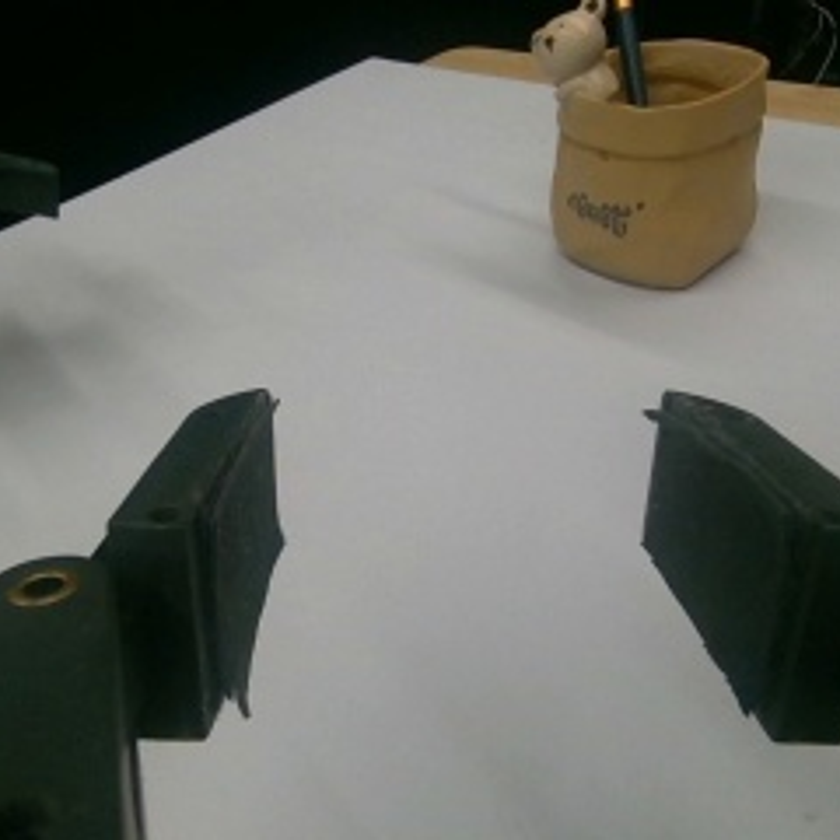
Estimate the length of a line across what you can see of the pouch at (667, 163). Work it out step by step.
Physical span ≈ 7.5 cm
Endpoints: (557, 156), (753, 169)
Apparent span = √((753 - 557)² + (169 - 156)²) = 196 px
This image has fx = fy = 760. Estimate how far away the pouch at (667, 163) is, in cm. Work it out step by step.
Distance from the camera = focal length × physical span / apparent span = 760 × 7.5 / 196 = 29.1 cm
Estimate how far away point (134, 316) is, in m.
0.394
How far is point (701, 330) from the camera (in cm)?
29.4
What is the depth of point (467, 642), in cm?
21.3
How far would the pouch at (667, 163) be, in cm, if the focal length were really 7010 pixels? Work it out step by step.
Distance from the camera = focal length × physical span / apparent span = 7010 × 7.5 / 196 = 268.2 cm
